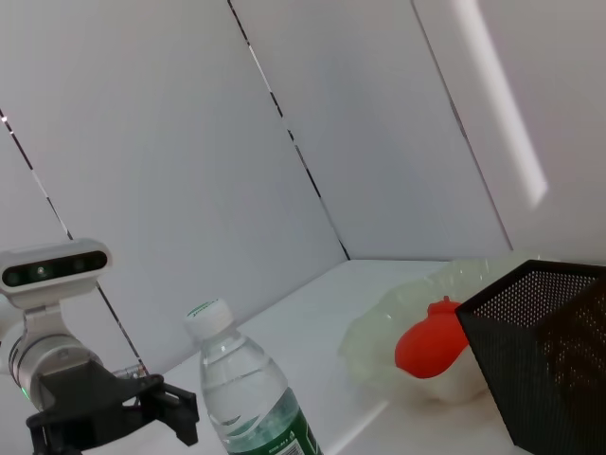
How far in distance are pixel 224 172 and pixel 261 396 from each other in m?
0.626

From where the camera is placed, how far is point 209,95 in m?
0.959

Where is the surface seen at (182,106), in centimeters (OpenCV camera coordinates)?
(-20.7, -19.9, 93.9)

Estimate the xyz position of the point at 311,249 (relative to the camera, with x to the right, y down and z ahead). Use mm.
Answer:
(5, 39, 1043)

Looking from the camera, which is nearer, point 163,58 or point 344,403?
point 344,403

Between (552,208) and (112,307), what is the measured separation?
0.651m

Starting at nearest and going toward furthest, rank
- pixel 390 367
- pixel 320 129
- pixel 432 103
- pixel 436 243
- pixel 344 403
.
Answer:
1. pixel 390 367
2. pixel 344 403
3. pixel 432 103
4. pixel 436 243
5. pixel 320 129

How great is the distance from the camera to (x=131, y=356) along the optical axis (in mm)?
915

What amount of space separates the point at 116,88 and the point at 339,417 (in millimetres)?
620

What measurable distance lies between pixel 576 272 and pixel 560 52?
25.4cm

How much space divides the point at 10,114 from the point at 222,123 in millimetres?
313

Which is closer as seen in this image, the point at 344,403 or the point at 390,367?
the point at 390,367

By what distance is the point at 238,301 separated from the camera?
0.986 m

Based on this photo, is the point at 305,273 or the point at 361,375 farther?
the point at 305,273

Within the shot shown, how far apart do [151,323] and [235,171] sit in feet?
0.942

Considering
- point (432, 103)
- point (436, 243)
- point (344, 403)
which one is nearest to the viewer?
point (344, 403)

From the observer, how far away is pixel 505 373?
0.367 metres

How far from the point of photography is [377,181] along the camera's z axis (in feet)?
2.848

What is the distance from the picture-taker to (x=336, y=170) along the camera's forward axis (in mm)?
951

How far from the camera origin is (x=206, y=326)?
1.271 ft

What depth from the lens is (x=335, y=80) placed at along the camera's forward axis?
831 millimetres

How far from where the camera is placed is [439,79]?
0.663 meters

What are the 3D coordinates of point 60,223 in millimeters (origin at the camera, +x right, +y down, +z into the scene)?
(-372, -8, 864)
